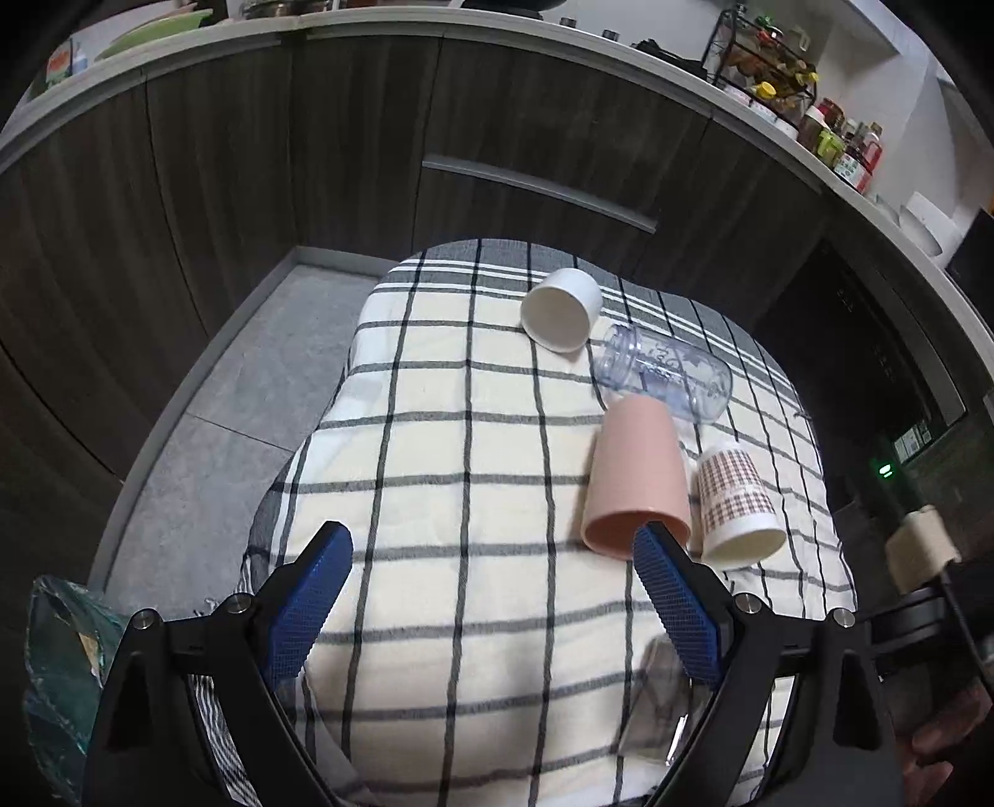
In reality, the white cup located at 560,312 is 64 mm wide.
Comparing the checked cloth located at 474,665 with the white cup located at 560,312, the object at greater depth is the white cup.
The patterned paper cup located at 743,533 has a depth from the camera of 220 mm.
